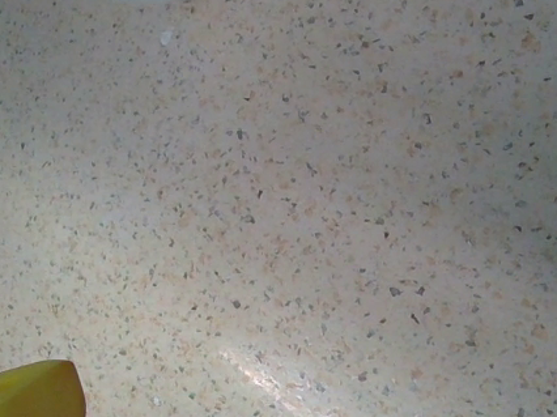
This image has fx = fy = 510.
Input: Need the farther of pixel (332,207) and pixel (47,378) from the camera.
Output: Pixel (332,207).
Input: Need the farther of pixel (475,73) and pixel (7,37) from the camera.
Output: Pixel (7,37).
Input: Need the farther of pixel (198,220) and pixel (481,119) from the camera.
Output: Pixel (198,220).
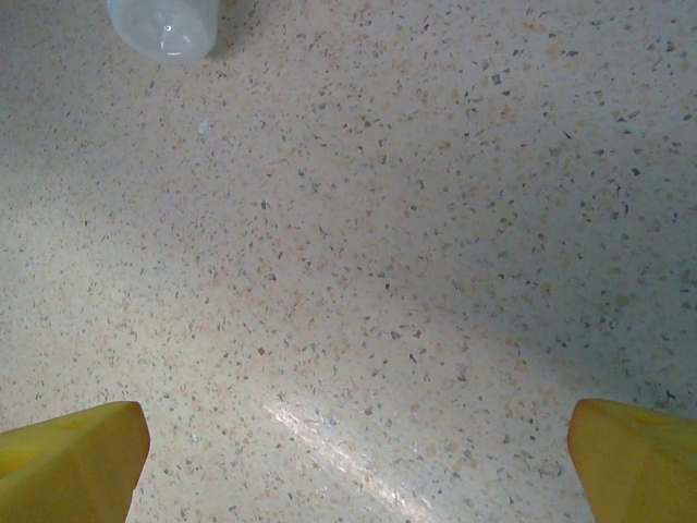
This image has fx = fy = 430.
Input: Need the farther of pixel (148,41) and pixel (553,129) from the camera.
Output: Pixel (148,41).
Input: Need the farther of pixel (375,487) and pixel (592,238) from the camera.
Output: Pixel (375,487).
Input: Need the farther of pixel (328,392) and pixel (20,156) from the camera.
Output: Pixel (20,156).
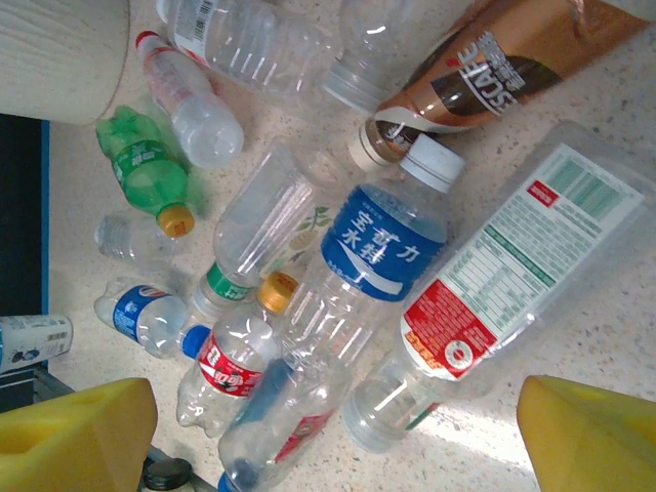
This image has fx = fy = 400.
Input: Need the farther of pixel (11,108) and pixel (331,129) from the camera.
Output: Pixel (11,108).
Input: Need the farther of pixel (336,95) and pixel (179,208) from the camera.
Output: Pixel (179,208).
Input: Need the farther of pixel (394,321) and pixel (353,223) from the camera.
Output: Pixel (394,321).
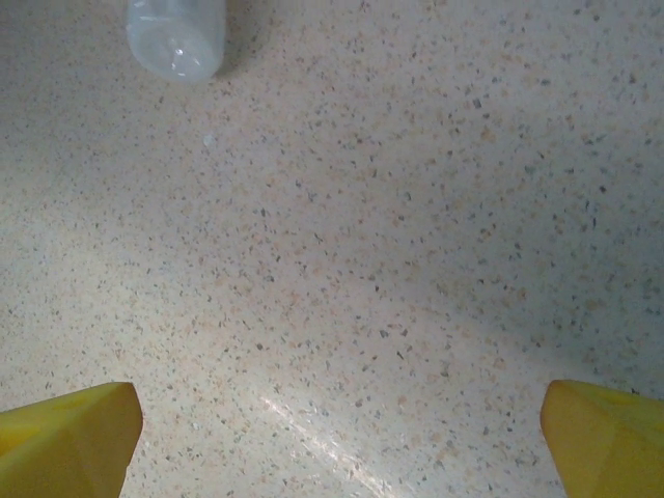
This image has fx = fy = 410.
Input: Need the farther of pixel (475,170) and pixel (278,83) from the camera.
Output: Pixel (278,83).
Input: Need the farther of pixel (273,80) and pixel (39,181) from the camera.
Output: Pixel (39,181).
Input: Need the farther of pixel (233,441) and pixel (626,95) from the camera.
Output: Pixel (233,441).
